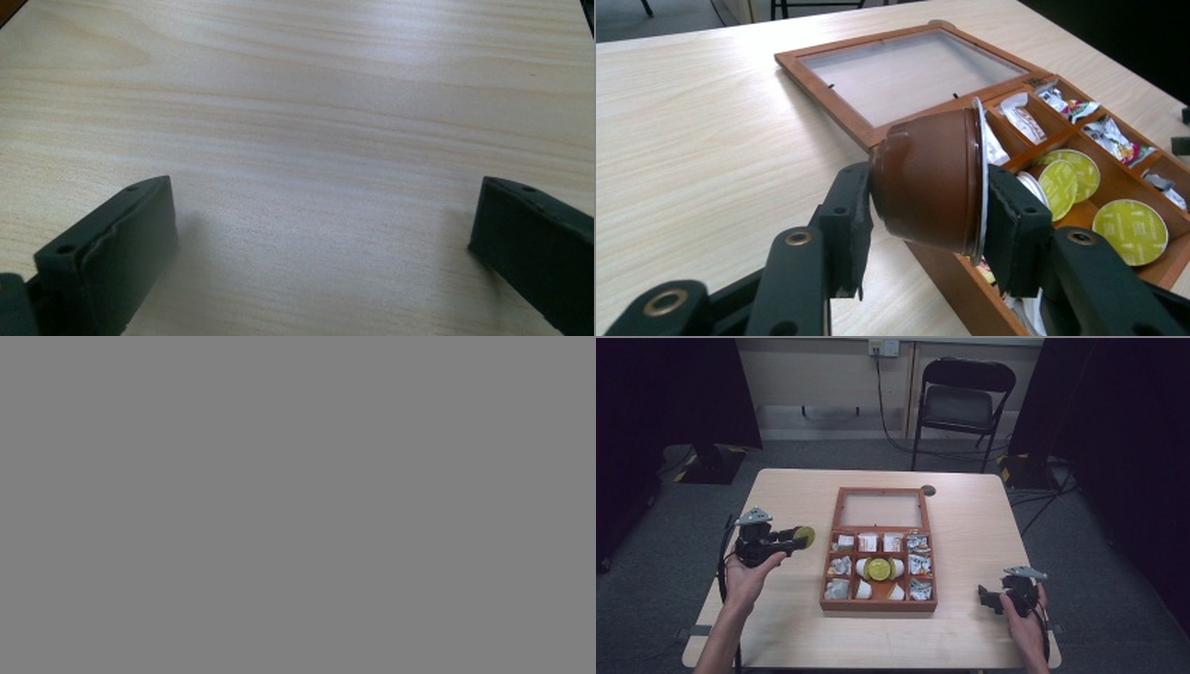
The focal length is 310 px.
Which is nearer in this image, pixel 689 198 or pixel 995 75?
pixel 689 198

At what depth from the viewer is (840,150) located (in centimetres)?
28.8

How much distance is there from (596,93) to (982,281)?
1.193 ft

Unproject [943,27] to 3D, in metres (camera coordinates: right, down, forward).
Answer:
(0.073, -0.208, 0.447)

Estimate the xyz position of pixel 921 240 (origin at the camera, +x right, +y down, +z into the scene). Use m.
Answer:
(0.009, 0.022, 0.094)

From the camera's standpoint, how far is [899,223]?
3.67 inches

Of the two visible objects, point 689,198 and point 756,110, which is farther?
point 756,110

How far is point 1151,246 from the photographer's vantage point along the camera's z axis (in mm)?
236

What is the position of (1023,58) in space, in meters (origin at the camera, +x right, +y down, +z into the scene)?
(0.204, -0.172, 0.472)

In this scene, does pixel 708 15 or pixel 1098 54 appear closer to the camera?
pixel 1098 54

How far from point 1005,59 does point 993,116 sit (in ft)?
0.454

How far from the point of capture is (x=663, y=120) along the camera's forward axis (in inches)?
10.73

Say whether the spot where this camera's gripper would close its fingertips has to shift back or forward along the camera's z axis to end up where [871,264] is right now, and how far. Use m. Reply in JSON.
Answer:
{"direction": "forward", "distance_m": 0.114}

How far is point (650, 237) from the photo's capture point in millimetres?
209

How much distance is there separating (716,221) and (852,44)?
0.259 metres

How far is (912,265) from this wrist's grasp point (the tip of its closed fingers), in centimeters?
13.6

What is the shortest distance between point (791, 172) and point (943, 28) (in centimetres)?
32.2

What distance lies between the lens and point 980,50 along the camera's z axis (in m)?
0.400

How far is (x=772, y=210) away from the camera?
0.239m

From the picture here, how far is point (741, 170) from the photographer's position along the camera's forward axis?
0.837 ft

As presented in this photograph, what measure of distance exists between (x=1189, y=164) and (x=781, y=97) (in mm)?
496

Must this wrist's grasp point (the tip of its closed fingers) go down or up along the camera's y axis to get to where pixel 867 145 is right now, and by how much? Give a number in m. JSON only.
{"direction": "up", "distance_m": 0.025}

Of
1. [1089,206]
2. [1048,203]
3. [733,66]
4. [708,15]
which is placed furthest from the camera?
[708,15]

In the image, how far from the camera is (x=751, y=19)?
1.343 metres

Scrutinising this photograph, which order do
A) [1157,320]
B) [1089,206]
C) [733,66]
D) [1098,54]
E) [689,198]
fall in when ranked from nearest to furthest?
[1157,320] → [689,198] → [1089,206] → [733,66] → [1098,54]

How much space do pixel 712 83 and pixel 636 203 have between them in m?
0.146

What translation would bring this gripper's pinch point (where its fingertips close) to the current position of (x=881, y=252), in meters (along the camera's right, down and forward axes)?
(-0.019, 0.057, 0.120)
